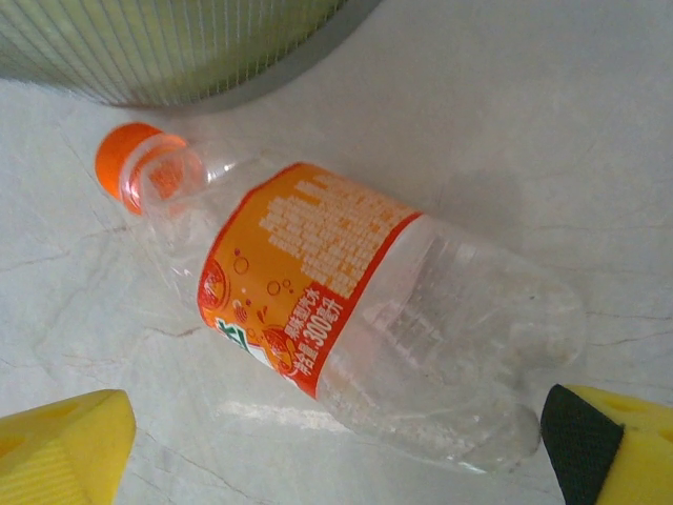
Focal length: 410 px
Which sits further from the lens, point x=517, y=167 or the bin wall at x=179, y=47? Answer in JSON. {"answer": "point x=517, y=167"}
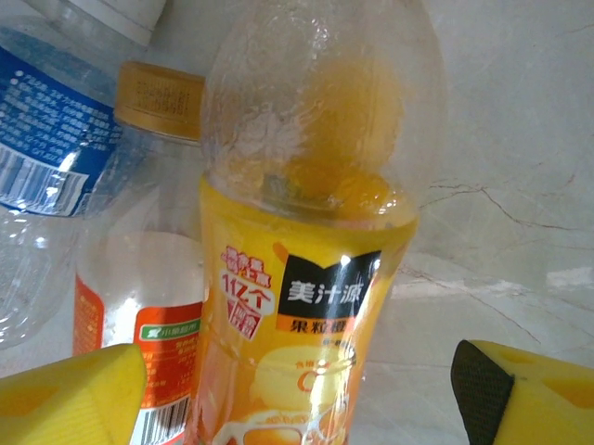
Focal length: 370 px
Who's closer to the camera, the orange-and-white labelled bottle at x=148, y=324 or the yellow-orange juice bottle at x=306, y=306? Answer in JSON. {"answer": "yellow-orange juice bottle"}
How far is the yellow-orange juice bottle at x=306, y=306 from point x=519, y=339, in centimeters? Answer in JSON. {"answer_cm": 8.8}
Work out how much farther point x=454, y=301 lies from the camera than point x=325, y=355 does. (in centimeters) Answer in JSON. {"answer_cm": 3.4}
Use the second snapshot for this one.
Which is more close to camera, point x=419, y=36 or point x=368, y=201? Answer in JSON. {"answer": "point x=368, y=201"}
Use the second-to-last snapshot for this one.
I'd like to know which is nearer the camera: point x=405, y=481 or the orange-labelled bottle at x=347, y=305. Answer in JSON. {"answer": "orange-labelled bottle at x=347, y=305"}
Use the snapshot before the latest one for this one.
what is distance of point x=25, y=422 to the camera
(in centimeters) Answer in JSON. {"answer_cm": 7.4}
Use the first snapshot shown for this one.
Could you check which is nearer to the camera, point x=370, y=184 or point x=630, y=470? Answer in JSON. {"answer": "point x=630, y=470"}
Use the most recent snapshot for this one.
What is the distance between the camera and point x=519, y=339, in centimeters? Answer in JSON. {"answer_cm": 12.7}
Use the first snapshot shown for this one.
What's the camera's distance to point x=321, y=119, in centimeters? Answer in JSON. {"answer_cm": 14.8}
